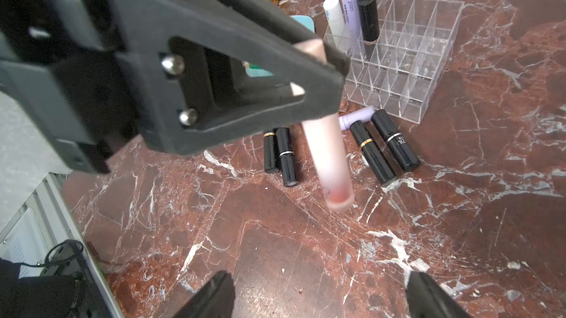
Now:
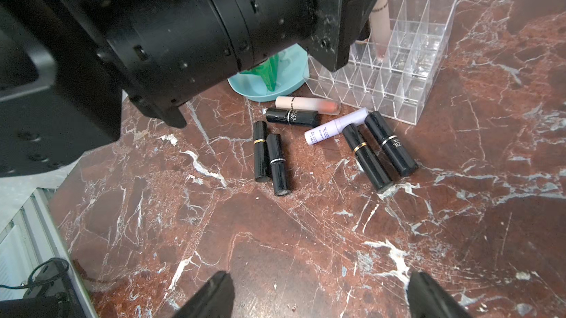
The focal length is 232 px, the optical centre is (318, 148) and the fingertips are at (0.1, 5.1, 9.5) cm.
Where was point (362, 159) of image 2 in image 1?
[367, 154]
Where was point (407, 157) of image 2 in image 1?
[410, 154]
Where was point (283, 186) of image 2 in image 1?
[291, 177]
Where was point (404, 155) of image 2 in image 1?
[408, 152]
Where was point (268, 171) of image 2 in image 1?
[278, 163]
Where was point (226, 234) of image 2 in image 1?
[236, 221]
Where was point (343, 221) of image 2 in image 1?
[348, 211]
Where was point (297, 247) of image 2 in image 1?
[304, 235]
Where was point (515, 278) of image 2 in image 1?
[506, 267]
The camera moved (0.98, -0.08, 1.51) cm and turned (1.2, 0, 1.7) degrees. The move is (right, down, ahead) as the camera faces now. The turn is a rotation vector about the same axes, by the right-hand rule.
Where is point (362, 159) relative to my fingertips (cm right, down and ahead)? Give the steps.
In image 1: (367, 154)
Lens distortion: small
Without the rotation = (367, 154) rotated by (-1.2, 0, -1.7) degrees = (367, 157)
Parallax in x = 367 - 362 = 5 px, too small to triangulate
Estimated depth ~ 25.0 cm
Right of the camera = (x - centre x) * depth / focal length = (362 - 318) * 25.0 / 232 = 4.7 cm
Down from the camera = (y - centre y) * depth / focal length = (159 - 148) * 25.0 / 232 = 1.2 cm
From the fingertips = (right, down, depth) - fingertips = (4.7, 1.2, 25.0) - (0.1, 5.1, 9.5) = (4.6, -3.9, 15.5) cm
Between the fingers? no
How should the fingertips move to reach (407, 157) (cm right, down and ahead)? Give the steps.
In image 1: (410, 154)
Lens distortion: small
Without the rotation = (410, 154) rotated by (-1.2, 0, -1.7) degrees = (410, 156)
Parallax in x = 410 - 407 = 3 px, too small to triangulate
Estimated depth ~ 23.3 cm
Right of the camera = (x - centre x) * depth / focal length = (407 - 318) * 23.3 / 232 = 8.9 cm
Down from the camera = (y - centre y) * depth / focal length = (157 - 148) * 23.3 / 232 = 0.9 cm
From the fingertips = (right, down, depth) - fingertips = (8.9, 0.9, 23.3) - (0.1, 5.1, 9.5) = (8.8, -4.2, 13.8) cm
Between the fingers? no
